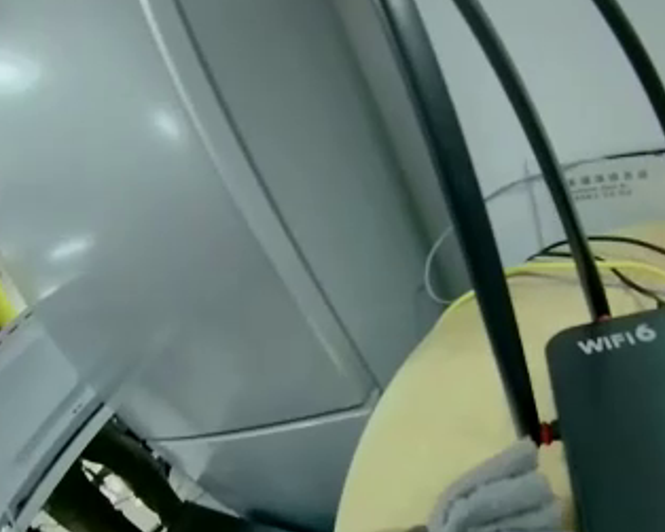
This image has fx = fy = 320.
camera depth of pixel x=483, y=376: 202 mm
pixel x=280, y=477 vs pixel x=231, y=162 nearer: pixel x=231, y=162
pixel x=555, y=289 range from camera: 251 mm
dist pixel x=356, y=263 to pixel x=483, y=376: 236 mm
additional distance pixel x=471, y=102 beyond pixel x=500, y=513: 340 mm
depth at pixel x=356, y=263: 411 mm
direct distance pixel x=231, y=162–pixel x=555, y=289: 295 mm
